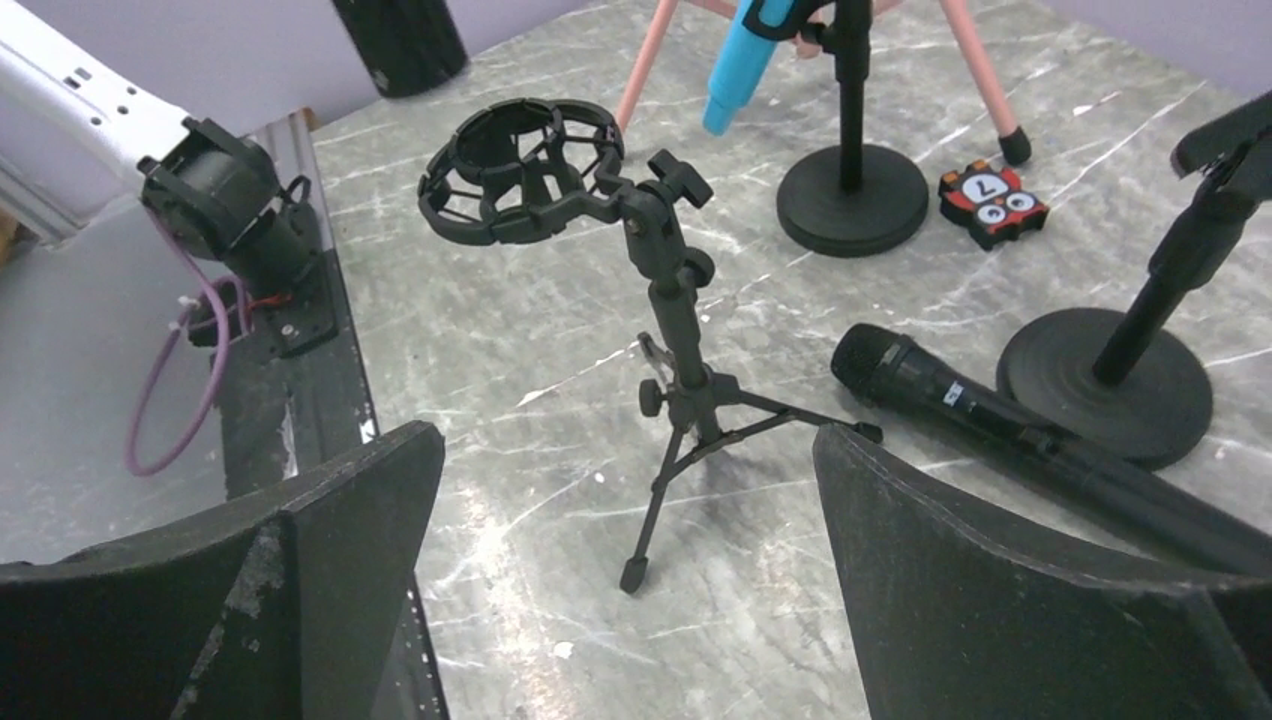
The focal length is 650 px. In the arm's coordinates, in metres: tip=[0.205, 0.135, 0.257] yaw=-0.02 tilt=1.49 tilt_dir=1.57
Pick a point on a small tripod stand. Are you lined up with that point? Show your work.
Small tripod stand: at (675, 315)
Where the gripper would land, going straight down: (736, 656)
Gap right in the picture ~ -0.004 m
Gap up in the picture ~ 0.118 m
Picture right, in the arm's axes = (cos(yaw), sin(yaw)) = (cos(-0.02), sin(-0.02)) = (1.000, -0.020)
Picture up, in the arm's axes = (-sin(yaw), cos(yaw)) = (0.020, 1.000)
Move = gap right * picture right + gap up * picture up = -0.004 * (1.000, -0.020) + 0.118 * (0.020, 1.000) = (-0.002, 0.118) m
New position = tip + move = (0.205, 0.135) + (-0.002, 0.118) = (0.203, 0.253) m
Distance to move = sqrt((-0.002)**2 + 0.118**2) = 0.118 m
Lined up (within 0.02 m)? 0.118 >= 0.02, so no
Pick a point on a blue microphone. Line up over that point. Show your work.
Blue microphone: at (746, 60)
Where the gripper would land, going straight down: (736, 656)
Gap right in the picture ~ 0.044 m
Gap up in the picture ~ 0.326 m
Picture right, in the arm's axes = (cos(yaw), sin(yaw)) = (cos(-0.02), sin(-0.02)) = (1.000, -0.020)
Picture up, in the arm's axes = (-sin(yaw), cos(yaw)) = (0.020, 1.000)
Move = gap right * picture right + gap up * picture up = 0.044 * (1.000, -0.020) + 0.326 * (0.020, 1.000) = (0.051, 0.325) m
New position = tip + move = (0.205, 0.135) + (0.051, 0.325) = (0.256, 0.460) m
Distance to move = sqrt(0.051**2 + 0.325**2) = 0.329 m
Lined up already (within 0.02 m)? 0.329 >= 0.02, so no
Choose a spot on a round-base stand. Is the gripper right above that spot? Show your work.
Round-base stand: at (855, 195)
Where the gripper would land, going straight down: (736, 656)
Gap right in the picture ~ 0.117 m
Gap up in the picture ~ 0.320 m
Picture right, in the arm's axes = (cos(yaw), sin(yaw)) = (cos(-0.02), sin(-0.02)) = (1.000, -0.020)
Picture up, in the arm's axes = (-sin(yaw), cos(yaw)) = (0.020, 1.000)
Move = gap right * picture right + gap up * picture up = 0.117 * (1.000, -0.020) + 0.320 * (0.020, 1.000) = (0.123, 0.318) m
New position = tip + move = (0.205, 0.135) + (0.123, 0.318) = (0.328, 0.453) m
Distance to move = sqrt(0.123**2 + 0.318**2) = 0.341 m
Lined up (within 0.02 m)? 0.341 >= 0.02, so no
